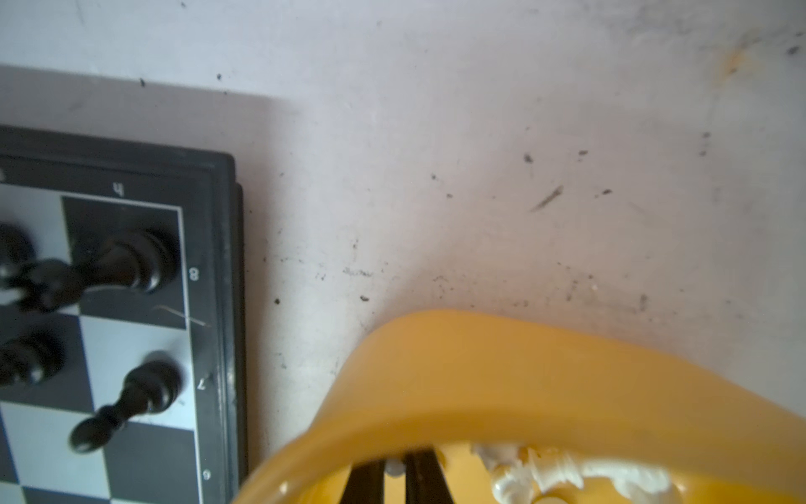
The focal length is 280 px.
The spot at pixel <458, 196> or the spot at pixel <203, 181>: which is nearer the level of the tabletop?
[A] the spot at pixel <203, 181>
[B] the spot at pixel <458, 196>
B
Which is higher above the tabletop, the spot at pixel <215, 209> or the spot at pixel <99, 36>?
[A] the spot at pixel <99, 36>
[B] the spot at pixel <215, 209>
B
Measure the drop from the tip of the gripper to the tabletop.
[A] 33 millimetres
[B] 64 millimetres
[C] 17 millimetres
C
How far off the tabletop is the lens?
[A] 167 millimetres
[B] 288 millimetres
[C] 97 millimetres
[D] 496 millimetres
C
